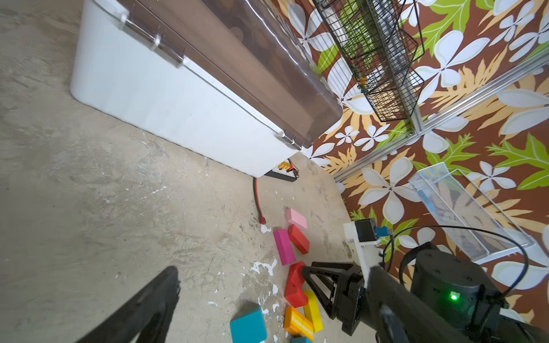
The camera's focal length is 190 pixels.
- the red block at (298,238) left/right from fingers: Right by 6 centimetres.
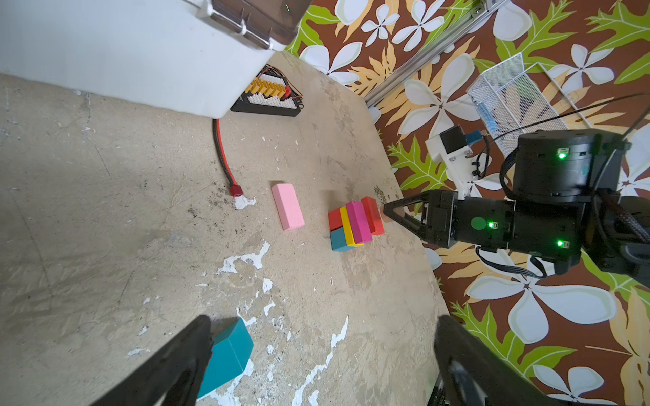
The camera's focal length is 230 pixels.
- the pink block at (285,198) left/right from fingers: Left by 5 centimetres.
